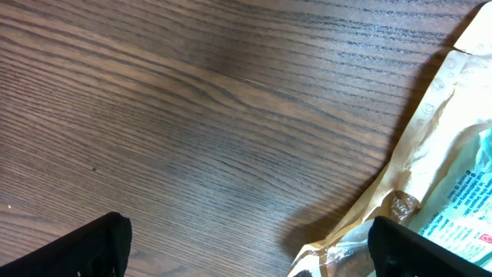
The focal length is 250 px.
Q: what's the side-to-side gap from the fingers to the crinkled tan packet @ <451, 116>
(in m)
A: right: 0.115
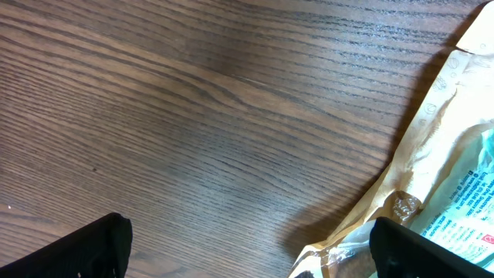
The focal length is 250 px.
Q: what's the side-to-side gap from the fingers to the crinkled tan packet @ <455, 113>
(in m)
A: right: 0.115
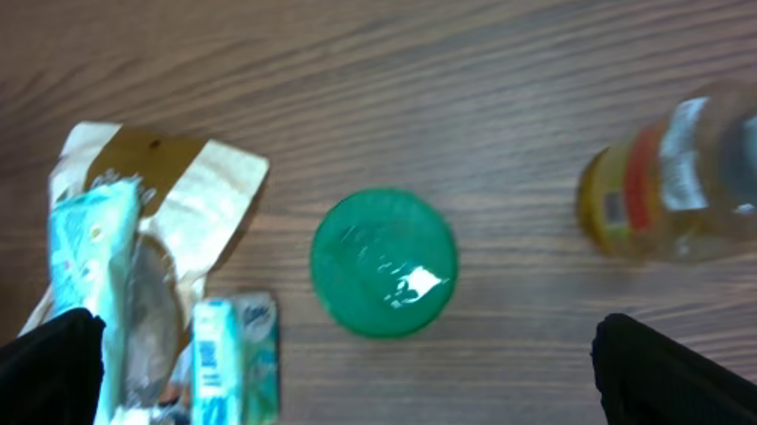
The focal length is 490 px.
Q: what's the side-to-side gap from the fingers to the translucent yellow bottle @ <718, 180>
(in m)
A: right: 0.104
